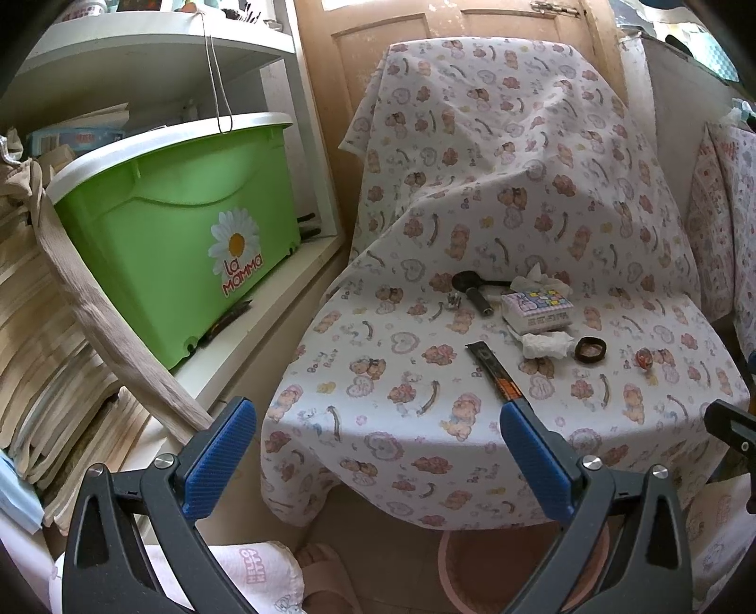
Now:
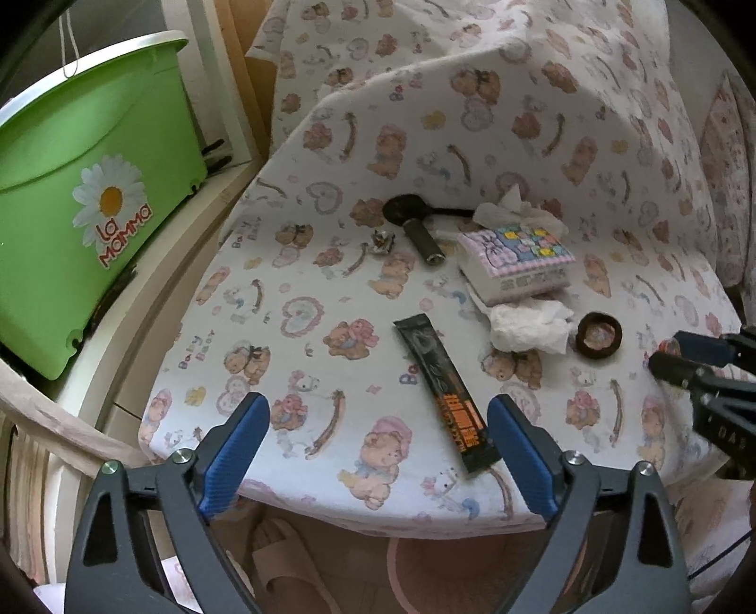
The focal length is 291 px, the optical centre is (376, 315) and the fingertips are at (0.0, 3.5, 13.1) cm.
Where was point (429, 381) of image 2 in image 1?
[490, 373]
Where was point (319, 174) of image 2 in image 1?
[412, 254]
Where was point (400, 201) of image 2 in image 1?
[463, 275]
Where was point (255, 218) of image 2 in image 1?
[358, 280]
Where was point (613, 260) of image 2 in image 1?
[605, 308]
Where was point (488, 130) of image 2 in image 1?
[520, 227]
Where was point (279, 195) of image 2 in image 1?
[379, 265]
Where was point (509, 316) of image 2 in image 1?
[533, 339]
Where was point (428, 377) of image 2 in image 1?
[489, 371]
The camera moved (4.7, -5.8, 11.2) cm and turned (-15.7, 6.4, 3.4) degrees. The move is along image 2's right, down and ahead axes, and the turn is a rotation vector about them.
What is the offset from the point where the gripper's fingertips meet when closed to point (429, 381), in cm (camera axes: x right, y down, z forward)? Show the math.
Match in image 1: (490, 373)
Lens distortion: small
Without the rotation = (490, 373) rotated by (15.7, -6.4, -3.4) degrees = (453, 286)
Parallax in y = 286 - 381 = -95 px
Pixels from centre = 286 - 315 = -29 px
Depth = (focal length * move down - pixels from centre * move ahead) / parallax = (291 * (-5.8) - (-29) * 11.2) / (-95) = (-1687.8 - (-324.8)) / (-95) = -1363 / (-95) = 14.3 cm
Right of the camera = (x - centre x) * depth / focal length = (429 - 376) * 14.3 / 291 = 2.6 cm
Down from the camera = (y - centre y) * depth / focal length = (381 - 315) * 14.3 / 291 = 3.2 cm
Offset = (right, down, depth) - fingertips = (2.6, 3.2, 14.3) - (0.0, 3.5, 13.1) = (2.6, -0.3, 1.2) cm
Is that point where the fingertips would close? maybe
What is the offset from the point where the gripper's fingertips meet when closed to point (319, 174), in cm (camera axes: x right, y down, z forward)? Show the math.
Match in image 1: (412, 254)
Lens distortion: too large to triangulate
Depth ~ 22.4 cm
Right of the camera ~ -4.9 cm
Down from the camera ~ -12.0 cm
Offset = (right, down, depth) - fingertips = (-4.9, -12.0, 22.4) - (0.0, 3.5, 13.1) = (-4.9, -15.5, 9.3) cm
Is that point where the fingertips would close? no
